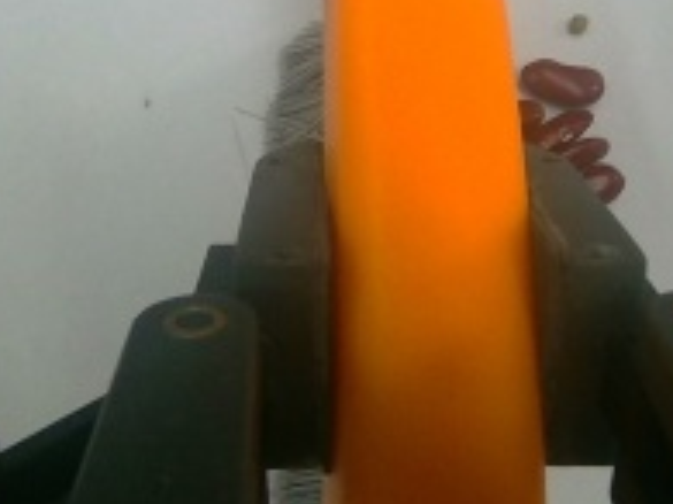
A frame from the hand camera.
| estimated depth of the surface at <1, 322> (centimeters) | 15 |
| the orange handle seen at <422, 146>–the surface at <201, 357> distance (centimeters) | 3 |
| farther from lens, the orange handle seen at <422, 146> or the surface at <201, 29> | surface at <201, 29> |
| the surface at <488, 302> distance from lens (centimeters) | 8 |
| depth offset the surface at <50, 367> relative to the surface at <312, 284> (centimeters) | 7 |
| nearer of the surface at <201, 357> and the surface at <543, 12> | surface at <201, 357> |
| real distance the surface at <543, 12> to the surface at <201, 29> (centimeters) | 7 |
